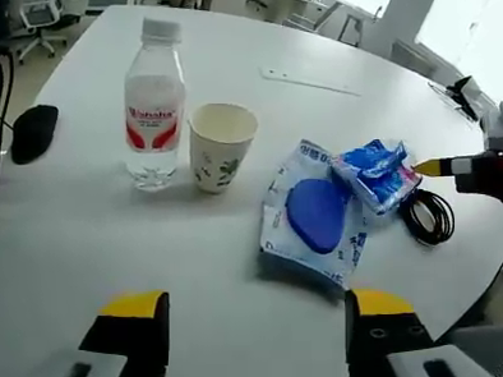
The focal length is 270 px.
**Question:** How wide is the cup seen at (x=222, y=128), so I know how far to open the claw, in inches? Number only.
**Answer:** 2.2

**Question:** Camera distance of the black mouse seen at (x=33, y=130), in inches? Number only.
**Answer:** 9.7

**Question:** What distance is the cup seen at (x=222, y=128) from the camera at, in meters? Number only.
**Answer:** 0.292

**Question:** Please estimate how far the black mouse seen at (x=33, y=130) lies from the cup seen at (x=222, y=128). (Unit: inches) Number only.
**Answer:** 9.6

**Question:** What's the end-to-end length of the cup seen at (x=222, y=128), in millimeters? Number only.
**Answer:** 95

